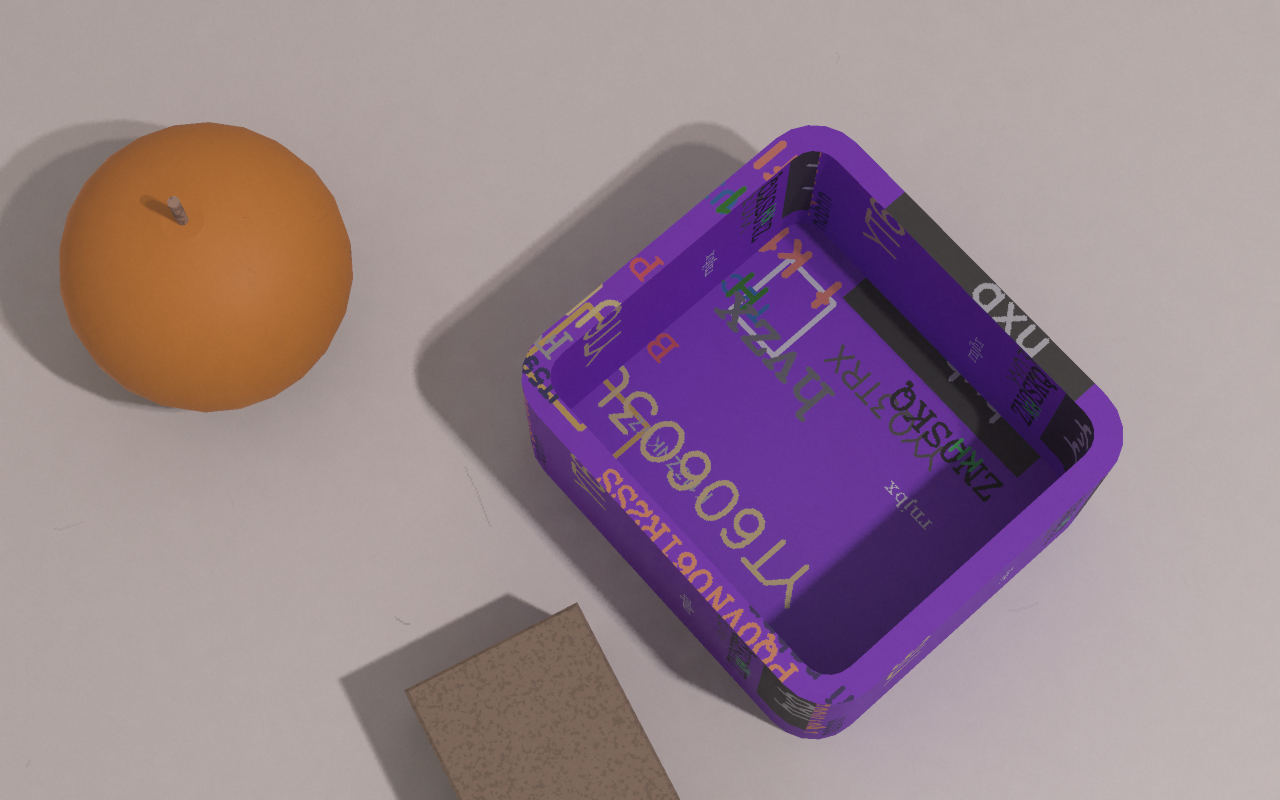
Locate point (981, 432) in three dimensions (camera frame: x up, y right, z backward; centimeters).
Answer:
(-0.7, 7.8, -53.6)

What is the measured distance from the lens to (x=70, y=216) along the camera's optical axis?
19.99 inches

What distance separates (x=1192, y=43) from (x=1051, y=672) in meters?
0.158

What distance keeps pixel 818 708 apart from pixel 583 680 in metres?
0.050

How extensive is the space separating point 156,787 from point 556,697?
94 millimetres

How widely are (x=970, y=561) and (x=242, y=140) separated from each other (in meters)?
0.178

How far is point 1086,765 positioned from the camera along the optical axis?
51.7 cm

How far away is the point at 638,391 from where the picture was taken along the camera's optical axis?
1.769 ft

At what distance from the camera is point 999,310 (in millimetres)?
499

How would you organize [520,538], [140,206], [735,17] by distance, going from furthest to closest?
[735,17], [520,538], [140,206]

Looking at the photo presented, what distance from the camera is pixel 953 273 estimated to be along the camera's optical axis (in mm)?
501

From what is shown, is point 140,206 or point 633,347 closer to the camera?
point 140,206

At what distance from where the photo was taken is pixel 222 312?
0.492 metres

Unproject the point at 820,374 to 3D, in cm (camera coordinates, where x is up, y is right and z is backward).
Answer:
(0.6, 4.1, -54.0)

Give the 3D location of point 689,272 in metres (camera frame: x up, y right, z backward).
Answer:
(0.028, 0.011, -0.520)

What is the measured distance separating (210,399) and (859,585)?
14.8 cm

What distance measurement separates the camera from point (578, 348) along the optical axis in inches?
19.79

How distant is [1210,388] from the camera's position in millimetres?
542

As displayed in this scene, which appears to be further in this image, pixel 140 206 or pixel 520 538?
pixel 520 538

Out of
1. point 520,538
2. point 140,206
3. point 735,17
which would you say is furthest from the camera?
point 735,17

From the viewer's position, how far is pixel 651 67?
56.6cm

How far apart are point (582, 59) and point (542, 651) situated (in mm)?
152
